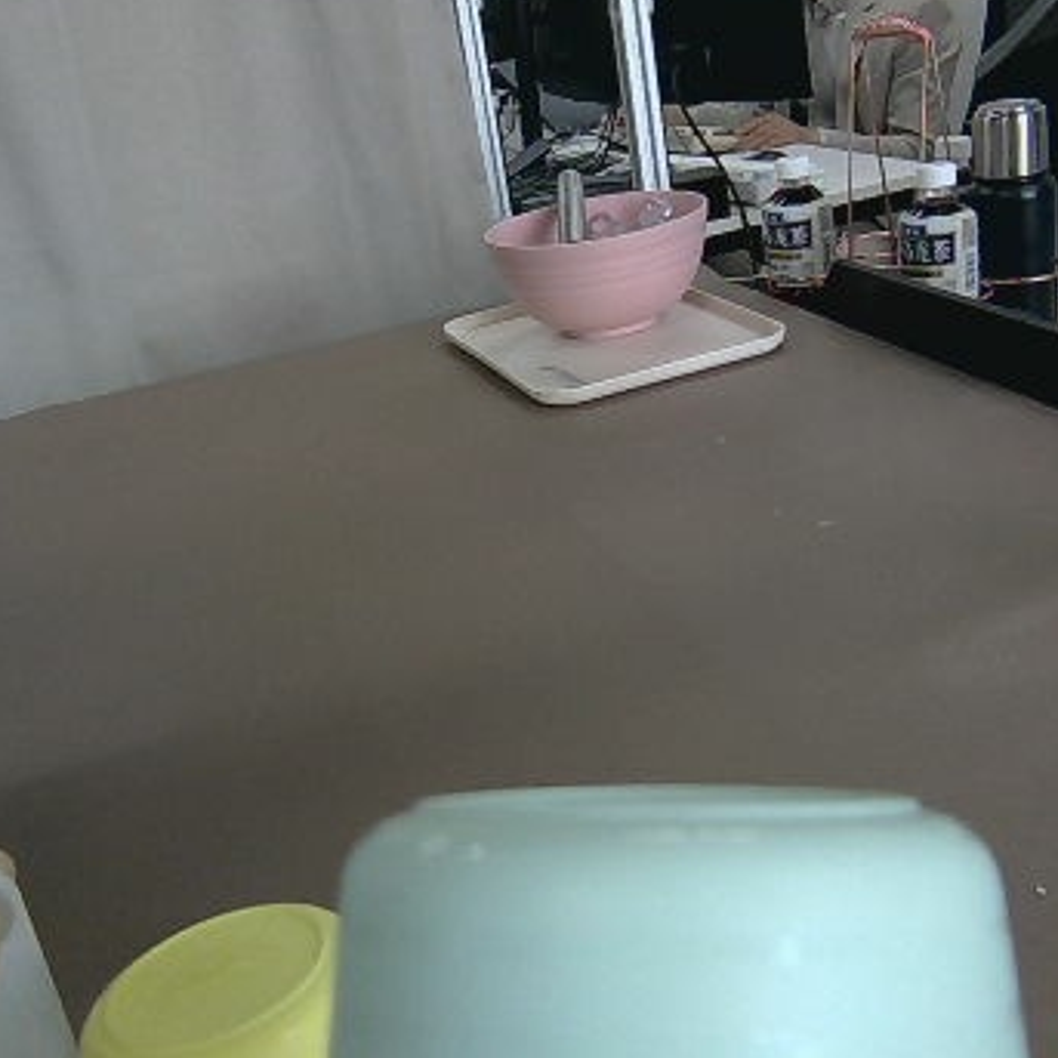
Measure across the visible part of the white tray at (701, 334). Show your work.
Actual size ≈ 25.5 cm
Edges: (478, 359), (783, 334)
Size in the image = sqrt((783 - 478)^2 + (359 - 334)^2) = 306 px
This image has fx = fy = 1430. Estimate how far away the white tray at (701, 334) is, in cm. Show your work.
Depth = focal length * actual size / size in the image = 1430 * 25.5 / 306 = 119.2 cm
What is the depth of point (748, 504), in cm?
85.6
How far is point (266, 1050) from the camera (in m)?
0.251
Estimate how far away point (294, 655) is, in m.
0.770
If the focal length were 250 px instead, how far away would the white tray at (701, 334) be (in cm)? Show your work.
Depth = focal length * actual size / size in the image = 250 * 25.5 / 306 = 20.8 cm
